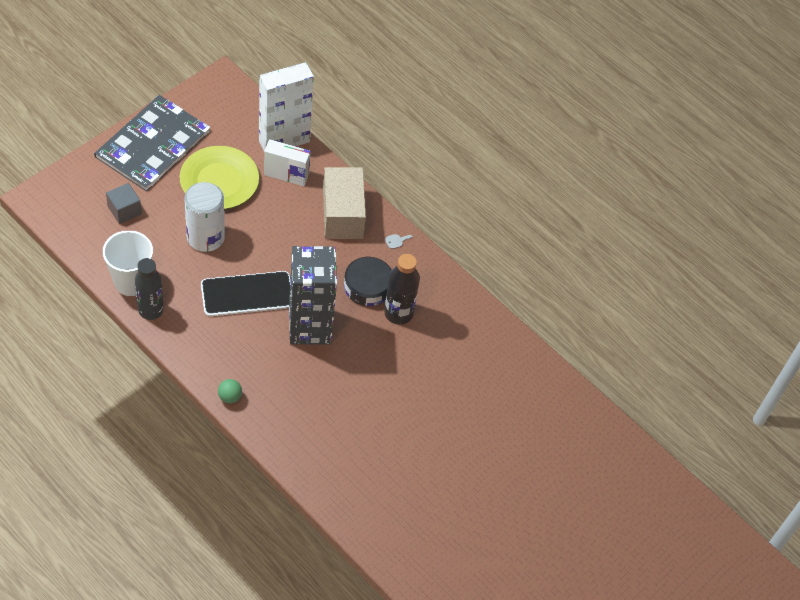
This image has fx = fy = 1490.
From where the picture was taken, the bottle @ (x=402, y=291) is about 2.46 m away.
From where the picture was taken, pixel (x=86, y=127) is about 3.65 m away.
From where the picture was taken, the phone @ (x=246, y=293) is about 2.55 m away.
